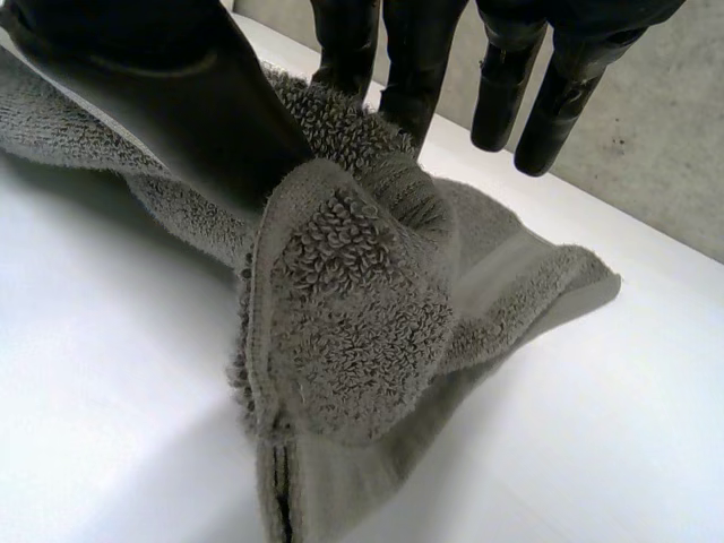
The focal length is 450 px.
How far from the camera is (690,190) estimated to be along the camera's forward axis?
0.552m

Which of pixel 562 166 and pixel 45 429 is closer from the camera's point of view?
pixel 45 429

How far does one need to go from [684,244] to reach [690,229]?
0.021 meters

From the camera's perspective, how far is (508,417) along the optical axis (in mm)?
292

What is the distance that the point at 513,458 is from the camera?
10.69 inches

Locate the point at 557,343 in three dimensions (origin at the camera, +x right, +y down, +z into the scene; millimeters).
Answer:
(162, 61, 360)

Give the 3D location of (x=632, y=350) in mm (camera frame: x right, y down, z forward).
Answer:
(236, 71, 379)

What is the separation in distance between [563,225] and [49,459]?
0.521m

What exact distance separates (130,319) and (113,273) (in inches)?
1.85

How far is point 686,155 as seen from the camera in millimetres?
544

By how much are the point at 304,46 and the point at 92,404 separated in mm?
764

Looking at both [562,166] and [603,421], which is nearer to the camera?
[603,421]

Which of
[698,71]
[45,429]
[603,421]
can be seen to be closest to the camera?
[45,429]

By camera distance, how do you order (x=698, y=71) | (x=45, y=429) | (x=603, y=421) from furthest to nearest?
(x=698, y=71) → (x=603, y=421) → (x=45, y=429)

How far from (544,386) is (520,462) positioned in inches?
2.69

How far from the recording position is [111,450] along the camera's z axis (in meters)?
0.220

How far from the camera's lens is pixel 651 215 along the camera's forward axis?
583 mm

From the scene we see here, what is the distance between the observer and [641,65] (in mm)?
544

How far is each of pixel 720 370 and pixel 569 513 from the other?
0.808 ft

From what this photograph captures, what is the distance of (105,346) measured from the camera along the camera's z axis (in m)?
0.267

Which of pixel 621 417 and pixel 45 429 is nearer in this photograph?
pixel 45 429

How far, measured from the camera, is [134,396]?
244mm

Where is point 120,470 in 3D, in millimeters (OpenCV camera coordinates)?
(-116, 99, 216)
